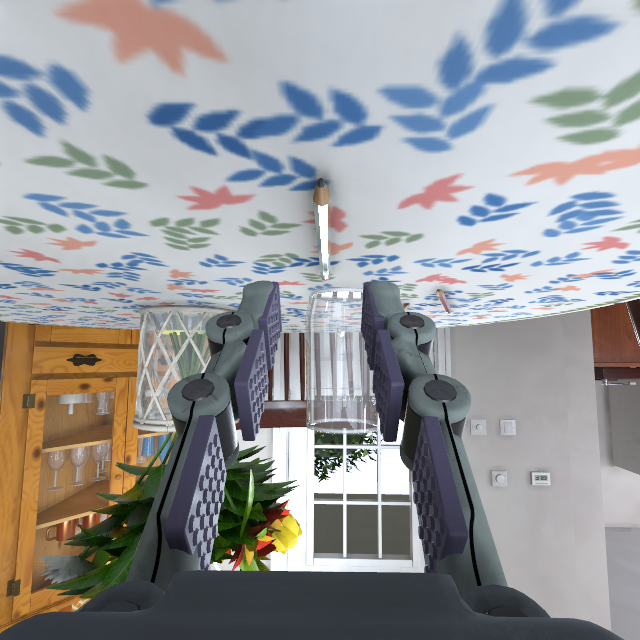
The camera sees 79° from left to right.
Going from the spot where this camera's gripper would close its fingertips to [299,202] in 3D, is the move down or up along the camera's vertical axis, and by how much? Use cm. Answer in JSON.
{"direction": "up", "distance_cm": 5.8}

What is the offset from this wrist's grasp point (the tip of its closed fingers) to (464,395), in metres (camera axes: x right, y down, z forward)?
(0.034, 0.014, -0.046)

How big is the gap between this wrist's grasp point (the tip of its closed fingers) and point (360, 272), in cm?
19.1

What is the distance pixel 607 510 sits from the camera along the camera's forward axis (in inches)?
150.41

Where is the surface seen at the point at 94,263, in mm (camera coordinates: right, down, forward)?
(-173, -43, 298)

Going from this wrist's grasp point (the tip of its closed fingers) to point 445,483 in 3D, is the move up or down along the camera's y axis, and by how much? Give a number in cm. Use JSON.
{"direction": "down", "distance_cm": 2.7}

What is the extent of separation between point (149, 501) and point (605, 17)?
22.86 inches

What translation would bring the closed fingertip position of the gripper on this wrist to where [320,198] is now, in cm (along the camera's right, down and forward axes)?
(0.0, -5.4, 2.0)

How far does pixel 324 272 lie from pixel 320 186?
5.53 inches

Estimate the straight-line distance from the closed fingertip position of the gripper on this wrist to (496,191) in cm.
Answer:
10.0

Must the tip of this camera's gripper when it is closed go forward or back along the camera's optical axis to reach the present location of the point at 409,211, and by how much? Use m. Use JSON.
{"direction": "forward", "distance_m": 0.050}

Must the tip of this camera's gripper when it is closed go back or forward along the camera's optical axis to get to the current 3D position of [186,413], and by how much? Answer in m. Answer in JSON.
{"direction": "back", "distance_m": 0.050}

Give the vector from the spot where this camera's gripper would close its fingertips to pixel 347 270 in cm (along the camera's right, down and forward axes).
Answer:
(2.2, -4.4, 17.6)

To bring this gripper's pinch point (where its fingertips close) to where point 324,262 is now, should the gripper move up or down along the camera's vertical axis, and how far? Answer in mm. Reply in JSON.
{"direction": "up", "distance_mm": 43}

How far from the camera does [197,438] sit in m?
0.084

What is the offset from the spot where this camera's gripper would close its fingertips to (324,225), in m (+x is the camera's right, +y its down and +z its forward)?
(0.002, -0.050, 0.050)

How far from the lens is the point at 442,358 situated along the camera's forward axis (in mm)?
2174

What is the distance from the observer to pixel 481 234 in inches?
8.82

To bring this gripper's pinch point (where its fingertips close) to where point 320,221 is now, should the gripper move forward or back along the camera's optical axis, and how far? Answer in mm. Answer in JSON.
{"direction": "forward", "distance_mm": 44}
